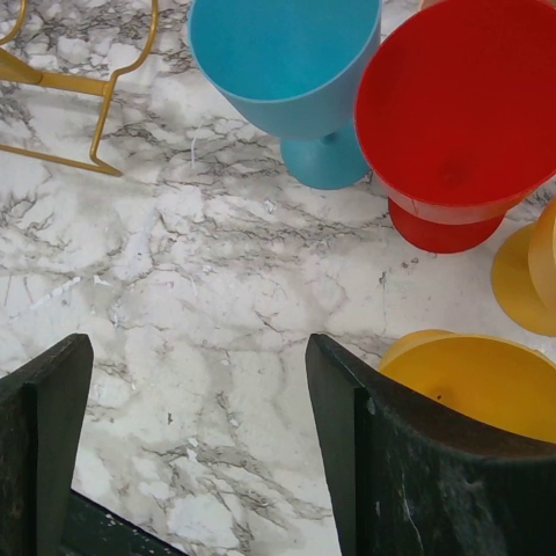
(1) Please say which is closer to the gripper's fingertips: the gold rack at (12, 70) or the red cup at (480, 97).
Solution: red cup
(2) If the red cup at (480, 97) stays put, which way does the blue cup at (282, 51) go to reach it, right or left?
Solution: right
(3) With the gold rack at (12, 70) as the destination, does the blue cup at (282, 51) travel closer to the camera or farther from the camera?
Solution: farther
